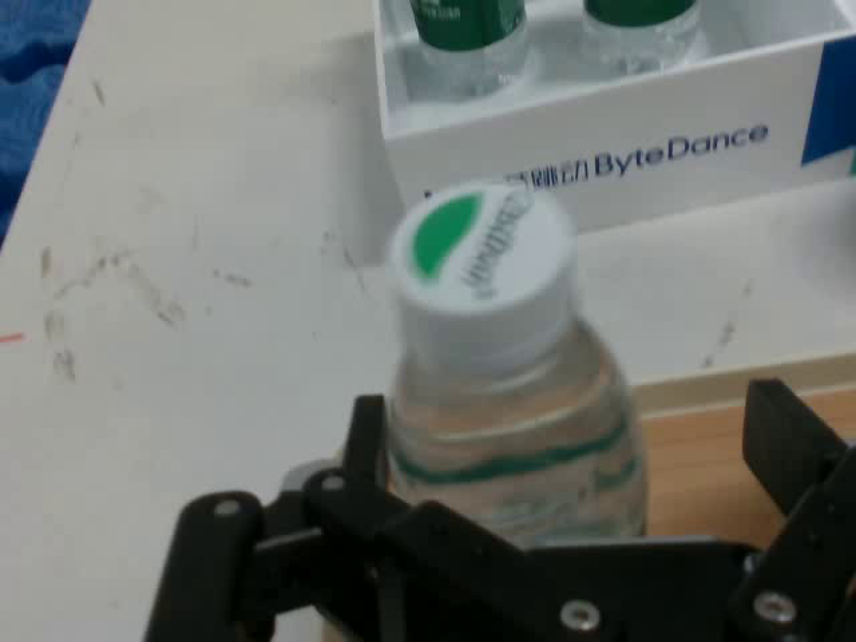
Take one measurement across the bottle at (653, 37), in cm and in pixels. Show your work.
Actual size ~ 5.8 cm
Endpoints: (582, 37), (694, 37)
Size in the image = 694 - 582 = 112 px
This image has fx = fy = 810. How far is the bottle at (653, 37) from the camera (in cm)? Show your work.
Distance = focal length * actual size / size in the image = 810 * 5.8 / 112 = 41.9 cm
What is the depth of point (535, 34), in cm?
48.4
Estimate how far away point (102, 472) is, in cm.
35.2
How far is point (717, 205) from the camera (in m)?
0.379
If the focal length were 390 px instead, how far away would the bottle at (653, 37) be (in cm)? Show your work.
Distance = focal length * actual size / size in the image = 390 * 5.8 / 112 = 20.2 cm
